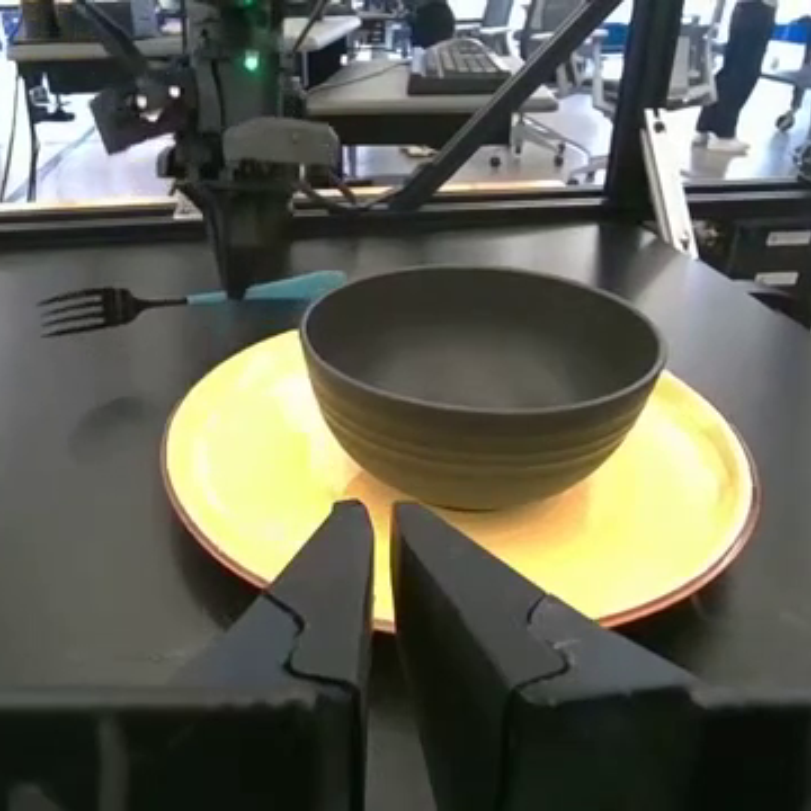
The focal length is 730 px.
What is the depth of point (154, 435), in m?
0.40
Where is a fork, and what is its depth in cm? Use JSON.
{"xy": [97, 307], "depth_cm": 53.9}
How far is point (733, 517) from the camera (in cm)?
29.2
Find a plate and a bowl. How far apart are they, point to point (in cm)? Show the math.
Plate: pixel (622, 541), depth ~ 29.7 cm
Bowl: pixel (483, 368), depth ~ 38.2 cm
Offset across the image ~ 8.5 cm
Depth offset = 38.2 - 29.7 = 8.5 cm
Straight-line distance = sqrt(offset across the image**2 + depth offset**2) = sqrt(8.5**2 + 8.5**2) = 12.0 cm
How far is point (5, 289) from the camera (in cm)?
58.9
